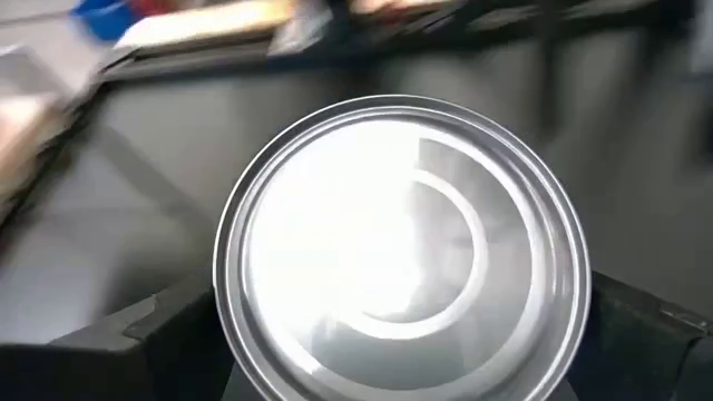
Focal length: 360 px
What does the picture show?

A shiny round metal can end or lid is seen close up between dark gripper parts, with a blurred grey surface and some clutter behind it.

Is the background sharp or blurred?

The background is blurred.

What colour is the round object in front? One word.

Silver

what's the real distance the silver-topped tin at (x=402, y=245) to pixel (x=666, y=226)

Around 27.2 cm

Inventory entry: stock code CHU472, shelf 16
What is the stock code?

CHU472

